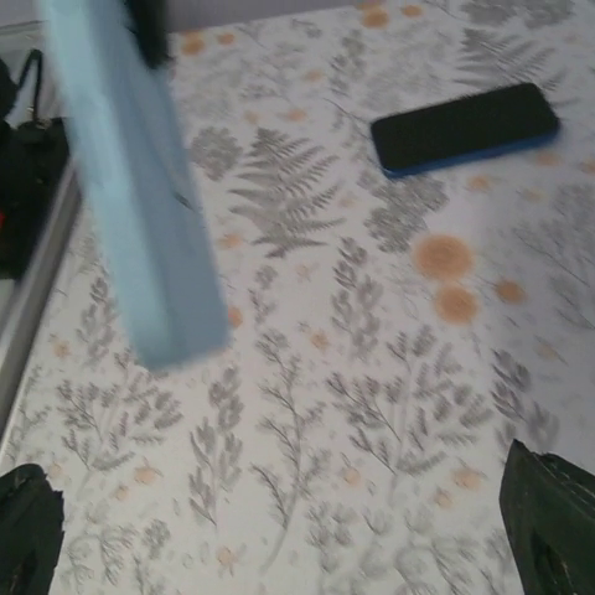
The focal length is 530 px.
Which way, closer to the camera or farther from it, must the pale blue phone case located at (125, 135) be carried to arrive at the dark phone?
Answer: farther
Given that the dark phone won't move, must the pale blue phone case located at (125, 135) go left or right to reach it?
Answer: right
